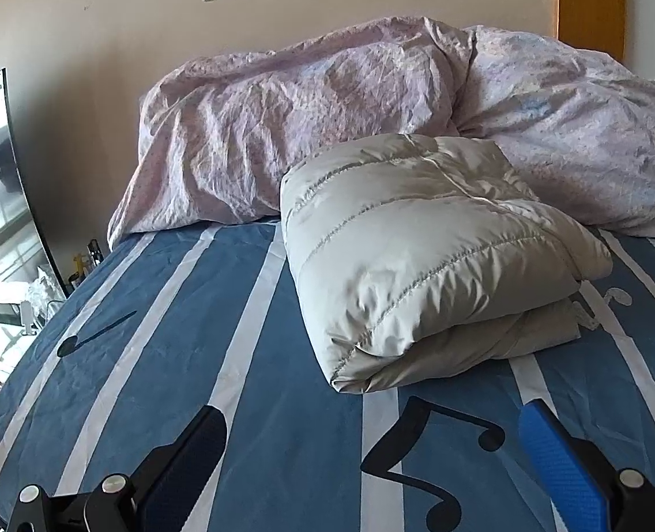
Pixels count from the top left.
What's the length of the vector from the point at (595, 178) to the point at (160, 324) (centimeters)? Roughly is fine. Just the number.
64

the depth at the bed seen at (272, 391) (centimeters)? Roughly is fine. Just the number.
28

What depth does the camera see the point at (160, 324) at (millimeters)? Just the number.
366

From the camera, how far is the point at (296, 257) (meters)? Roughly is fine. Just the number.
0.32

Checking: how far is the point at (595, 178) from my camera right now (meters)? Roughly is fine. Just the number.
0.43

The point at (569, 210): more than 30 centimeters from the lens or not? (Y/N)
Y.

